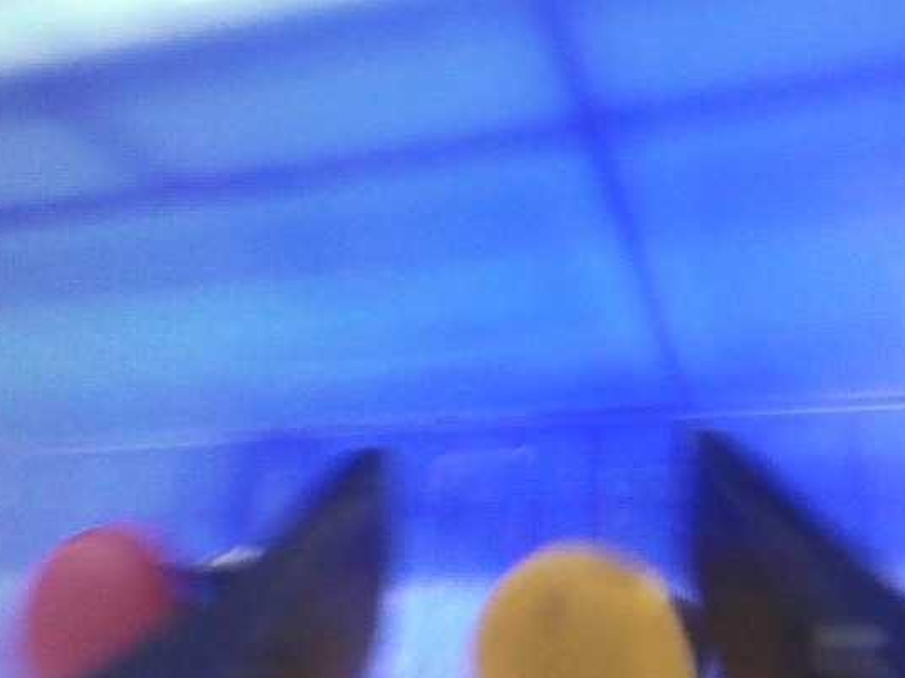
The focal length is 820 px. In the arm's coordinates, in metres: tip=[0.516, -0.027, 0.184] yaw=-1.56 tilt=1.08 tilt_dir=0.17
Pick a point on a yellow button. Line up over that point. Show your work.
Yellow button: at (583, 630)
Spot straight below the gripper: (583, 564)
Error right in the image ≈ -0.001 m
Error up in the image ≈ -0.010 m
Image right, in the arm's axes = (cos(yaw), sin(yaw)) = (cos(-1.56), sin(-1.56)) = (0.011, -1.000)
Image up, in the arm's axes = (-sin(yaw), cos(yaw)) = (1.000, 0.011)
Move = error right × image right + error up × image up = -0.001 × (0.011, -1.000) + (-0.010) × (1.000, 0.011) = (-0.010, 0.001) m
Goal = tip + move = (0.516, -0.027) + (-0.010, 0.001) = (0.506, -0.026) m
Distance to move = √((-0.010)² + 0.001²) = 0.010 m
Lined up before moving (within 0.02 m)? 0.010 < 0.02, so yes
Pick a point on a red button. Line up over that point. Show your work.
Red button: at (88, 606)
Spot straight below the gripper: (583, 564)
Error right in the image ≈ -0.094 m
Error up in the image ≈ 0.004 m
Image right, in the arm's axes = (cos(yaw), sin(yaw)) = (cos(-1.56), sin(-1.56)) = (0.011, -1.000)
Image up, in the arm's axes = (-sin(yaw), cos(yaw)) = (1.000, 0.011)
Move = error right × image right + error up × image up = -0.094 × (0.011, -1.000) + 0.004 × (1.000, 0.011) = (0.003, 0.094) m
Goal = tip + move = (0.516, -0.027) + (0.003, 0.094) = (0.519, 0.067) m
Distance to move = √(0.003² + 0.094²) = 0.094 m
Lined up before moving (within 0.02 m)? 0.094 ≥ 0.02, so no
